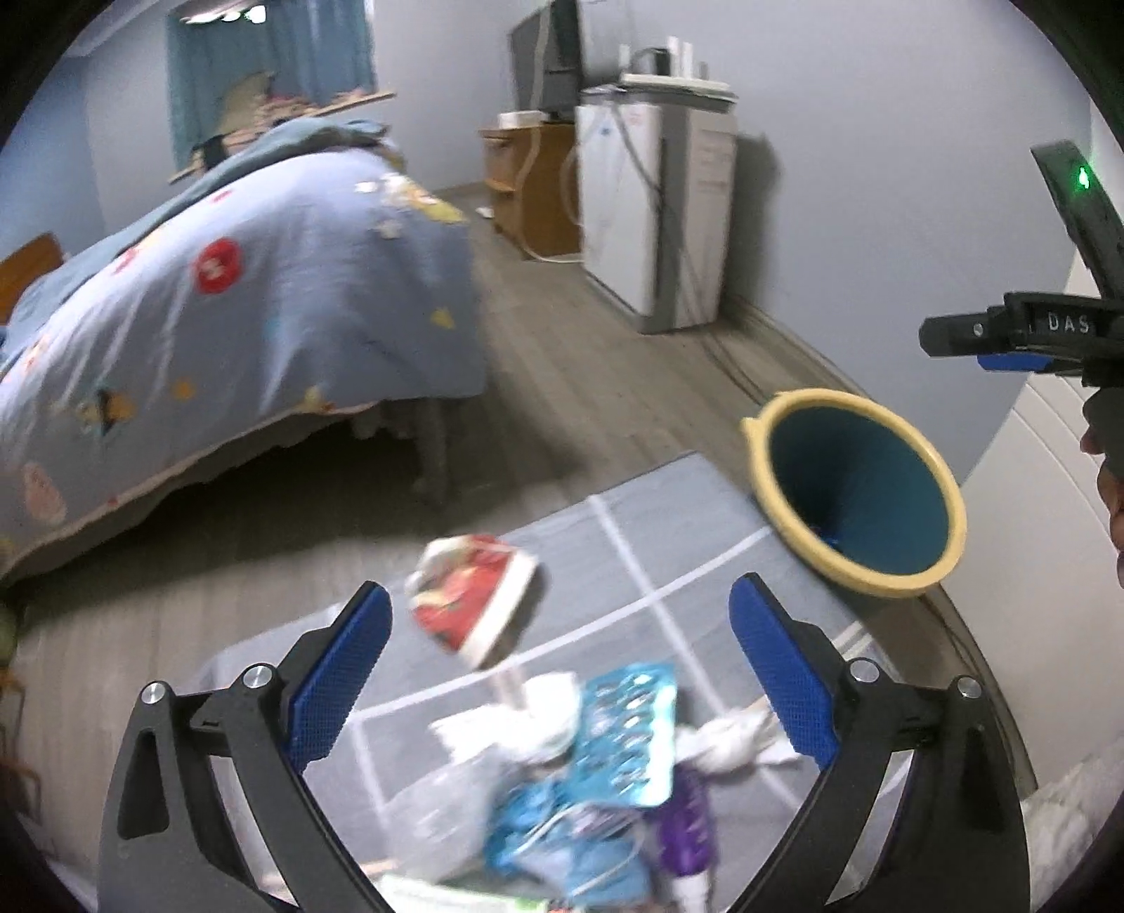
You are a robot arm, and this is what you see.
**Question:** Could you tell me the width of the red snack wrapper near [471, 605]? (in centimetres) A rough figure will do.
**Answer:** 8 cm

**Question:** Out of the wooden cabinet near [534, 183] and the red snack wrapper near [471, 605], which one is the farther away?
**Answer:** the wooden cabinet

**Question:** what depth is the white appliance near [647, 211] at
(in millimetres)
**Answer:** 807 mm

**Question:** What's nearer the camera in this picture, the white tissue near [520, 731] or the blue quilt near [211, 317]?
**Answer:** the white tissue

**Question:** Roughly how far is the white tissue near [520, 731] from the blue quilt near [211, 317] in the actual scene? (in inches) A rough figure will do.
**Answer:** 24 in

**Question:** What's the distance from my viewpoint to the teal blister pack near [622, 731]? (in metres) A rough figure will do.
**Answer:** 0.22 m

